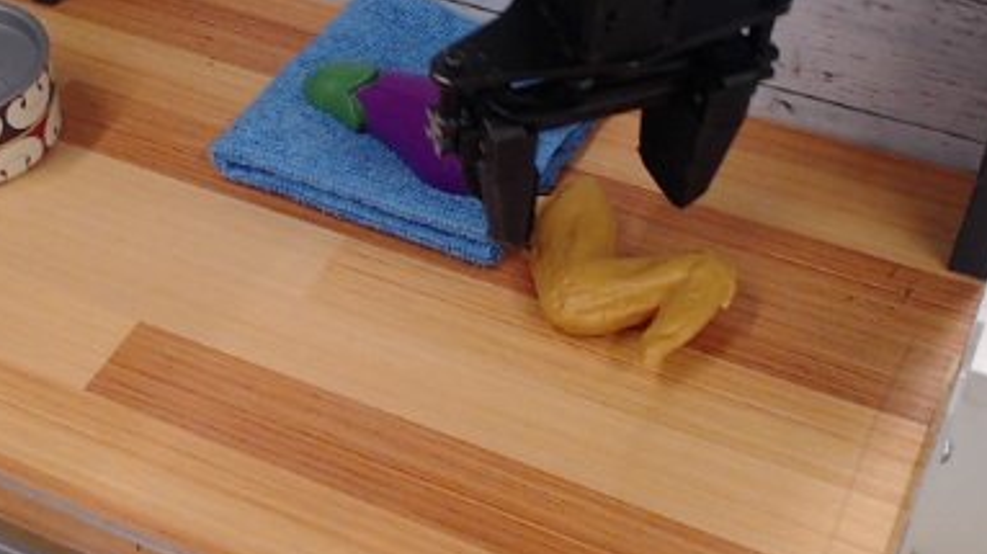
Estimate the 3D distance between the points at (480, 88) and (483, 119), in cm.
0.8
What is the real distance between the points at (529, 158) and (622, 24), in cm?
4.4
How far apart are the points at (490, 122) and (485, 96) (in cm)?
0.7
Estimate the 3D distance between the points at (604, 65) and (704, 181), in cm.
6.6
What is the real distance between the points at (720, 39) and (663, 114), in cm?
3.6
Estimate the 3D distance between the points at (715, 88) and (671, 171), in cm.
4.2
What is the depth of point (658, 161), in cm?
47.1
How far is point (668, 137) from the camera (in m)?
0.461
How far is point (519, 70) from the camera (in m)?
0.405
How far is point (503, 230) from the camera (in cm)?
44.2
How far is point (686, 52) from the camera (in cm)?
43.7
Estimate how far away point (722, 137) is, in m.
0.442
